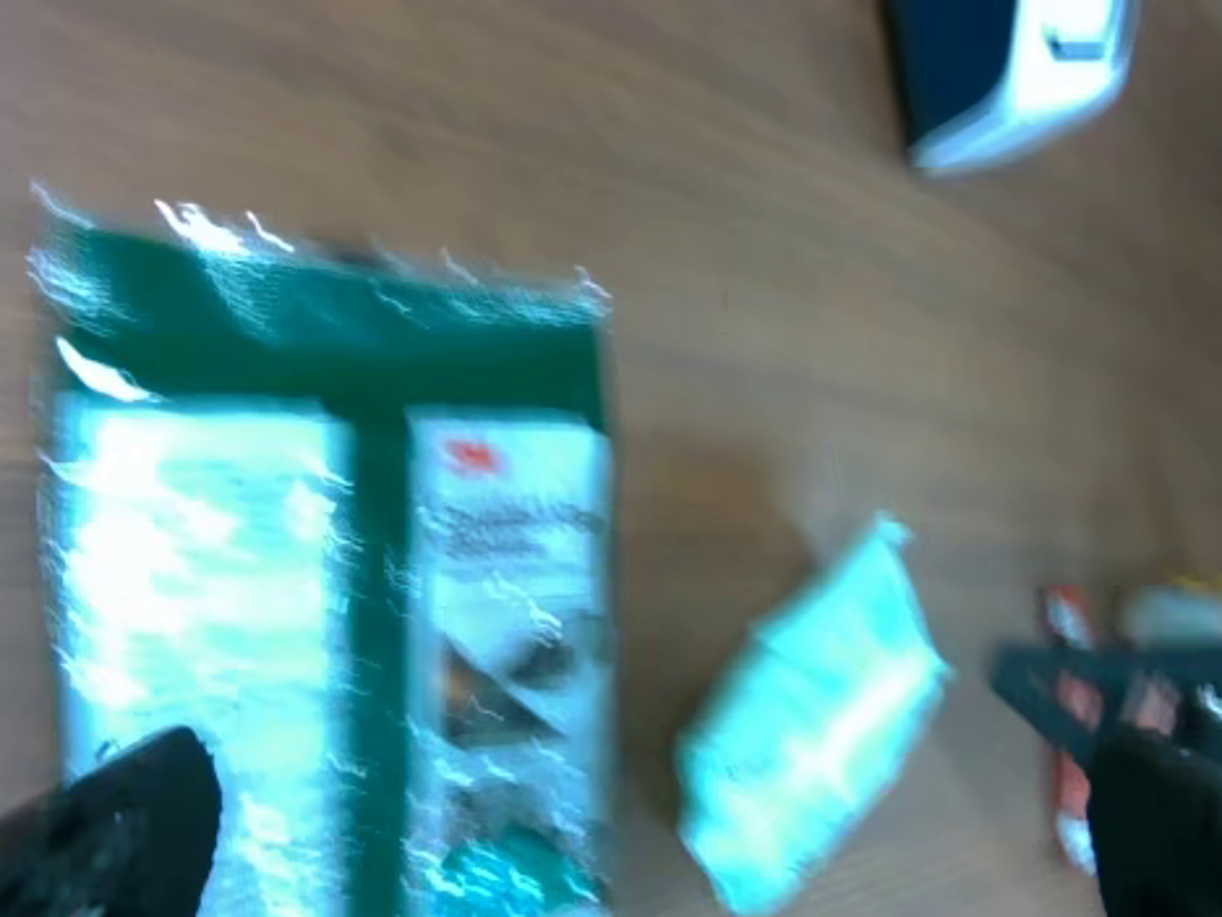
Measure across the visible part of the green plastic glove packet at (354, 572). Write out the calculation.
True span ≈ 13.2 cm
Edge pixels: (47, 576), (606, 569)
Span in the image = √((606 − 47)² + (576 − 569)²) = 559 px
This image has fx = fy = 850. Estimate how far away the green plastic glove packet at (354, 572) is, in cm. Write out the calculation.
Depth = focal length × true span / span in the image = 850 × 13.2 / 559 = 20.1 cm
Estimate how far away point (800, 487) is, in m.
0.317
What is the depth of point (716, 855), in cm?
27.2
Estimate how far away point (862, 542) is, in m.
0.340
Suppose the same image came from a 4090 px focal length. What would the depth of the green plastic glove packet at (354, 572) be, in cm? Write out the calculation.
Depth = focal length × true span / span in the image = 4090 × 13.2 / 559 = 96.6 cm
